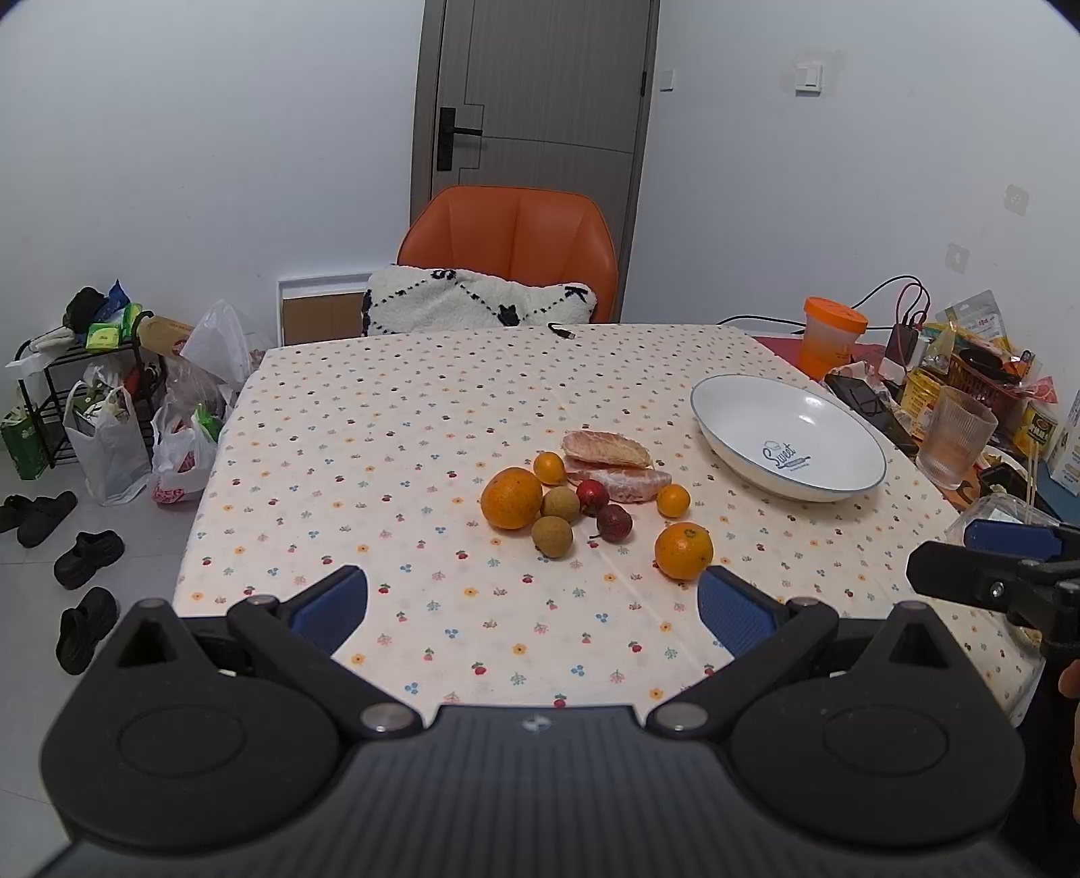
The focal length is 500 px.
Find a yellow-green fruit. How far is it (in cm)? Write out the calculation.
Location: (553, 535)
Edge pixels: (552, 515), (552, 558)
Size in pixels = 558 - 515 = 43 px
True size: about 2.8 cm
Distance from the camera = focal length * true size / size in pixels = 500 * 2.8 / 43 = 32.6 cm
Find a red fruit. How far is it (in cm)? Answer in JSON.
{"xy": [594, 498], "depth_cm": 35.8}
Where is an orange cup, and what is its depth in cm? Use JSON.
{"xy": [834, 324], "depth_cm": 60.3}
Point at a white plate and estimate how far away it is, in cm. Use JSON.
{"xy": [789, 440], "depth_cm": 47.9}
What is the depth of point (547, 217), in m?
1.04
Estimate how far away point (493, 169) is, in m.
1.62
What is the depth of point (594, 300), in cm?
101.1
